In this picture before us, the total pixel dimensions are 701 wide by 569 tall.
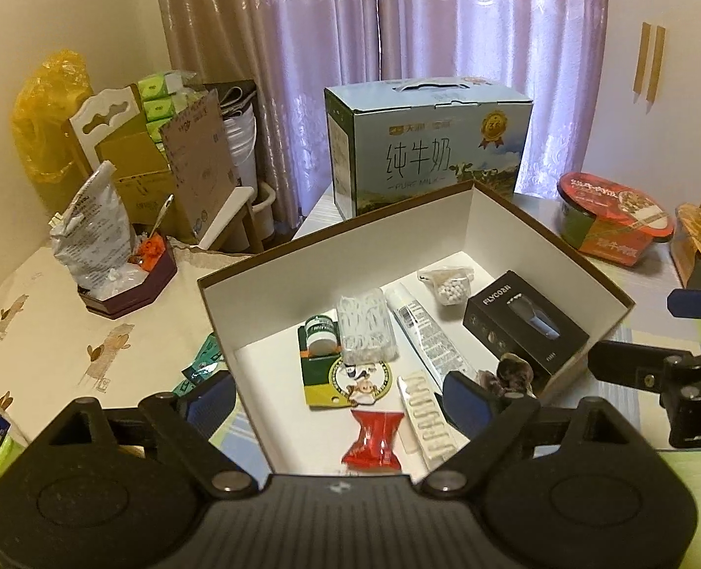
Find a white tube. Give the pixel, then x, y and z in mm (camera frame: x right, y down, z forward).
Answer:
(425,335), at (81, 54, 387)

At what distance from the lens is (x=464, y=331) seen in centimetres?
40.6

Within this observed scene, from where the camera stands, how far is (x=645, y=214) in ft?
1.364

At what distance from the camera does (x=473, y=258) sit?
0.484m

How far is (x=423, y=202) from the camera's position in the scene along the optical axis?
403 millimetres

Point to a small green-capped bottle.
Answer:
[320, 335]

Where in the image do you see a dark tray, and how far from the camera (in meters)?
(137,292), 0.808 meters

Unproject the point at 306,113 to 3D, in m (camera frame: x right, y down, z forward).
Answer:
(-0.185, -0.733, 1.442)

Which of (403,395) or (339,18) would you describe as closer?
(403,395)

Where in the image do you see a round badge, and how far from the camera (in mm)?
[347,378], 370 mm

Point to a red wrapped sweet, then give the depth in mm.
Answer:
(376, 437), 306 mm

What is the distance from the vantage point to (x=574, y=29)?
0.875 m

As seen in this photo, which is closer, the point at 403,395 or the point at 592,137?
the point at 403,395

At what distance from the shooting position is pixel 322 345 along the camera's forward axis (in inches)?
14.91

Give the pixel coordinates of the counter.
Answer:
(76, 318)

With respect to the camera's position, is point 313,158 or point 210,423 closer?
point 210,423

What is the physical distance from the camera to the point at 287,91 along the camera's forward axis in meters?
1.370

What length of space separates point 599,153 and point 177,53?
72.72 inches

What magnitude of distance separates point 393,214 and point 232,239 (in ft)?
3.652

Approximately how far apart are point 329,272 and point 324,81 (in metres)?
1.243

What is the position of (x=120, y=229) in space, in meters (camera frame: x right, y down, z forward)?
(-0.634, -0.154, 0.864)

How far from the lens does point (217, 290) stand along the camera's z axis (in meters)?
0.333

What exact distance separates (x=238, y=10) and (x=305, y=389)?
150.3cm
